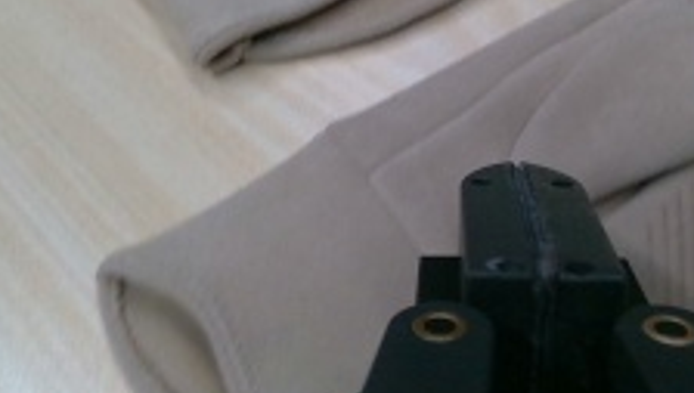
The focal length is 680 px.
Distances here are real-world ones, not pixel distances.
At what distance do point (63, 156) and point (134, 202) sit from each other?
2.5 cm

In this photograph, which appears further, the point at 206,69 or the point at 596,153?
the point at 206,69

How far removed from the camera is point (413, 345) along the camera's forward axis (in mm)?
67

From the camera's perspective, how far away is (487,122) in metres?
0.143

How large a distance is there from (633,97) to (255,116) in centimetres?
9.2

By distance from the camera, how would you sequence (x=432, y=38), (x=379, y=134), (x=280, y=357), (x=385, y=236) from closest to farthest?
(x=280, y=357) < (x=385, y=236) < (x=379, y=134) < (x=432, y=38)

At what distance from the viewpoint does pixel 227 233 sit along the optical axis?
134 millimetres

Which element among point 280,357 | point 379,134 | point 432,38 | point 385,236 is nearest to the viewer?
point 280,357

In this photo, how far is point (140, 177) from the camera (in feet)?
0.558

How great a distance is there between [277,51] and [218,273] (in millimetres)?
76

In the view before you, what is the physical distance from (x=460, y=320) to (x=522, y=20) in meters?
0.125

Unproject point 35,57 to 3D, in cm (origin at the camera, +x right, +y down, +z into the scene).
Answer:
(-8.3, -3.8, 19.5)

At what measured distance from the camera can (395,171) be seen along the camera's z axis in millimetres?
142

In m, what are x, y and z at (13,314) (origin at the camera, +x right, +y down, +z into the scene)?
(-0.071, 0.025, 0.158)

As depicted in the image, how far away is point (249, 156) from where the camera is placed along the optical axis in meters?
0.168

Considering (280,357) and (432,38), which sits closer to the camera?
(280,357)

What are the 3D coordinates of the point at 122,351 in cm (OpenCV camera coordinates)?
(-3.8, 2.6, 12.4)

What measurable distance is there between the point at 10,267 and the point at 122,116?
0.143 feet

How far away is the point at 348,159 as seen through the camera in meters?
0.150

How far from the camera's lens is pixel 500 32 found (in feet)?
0.567

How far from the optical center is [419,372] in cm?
6.3

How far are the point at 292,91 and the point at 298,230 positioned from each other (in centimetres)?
5.4

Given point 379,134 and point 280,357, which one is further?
point 379,134
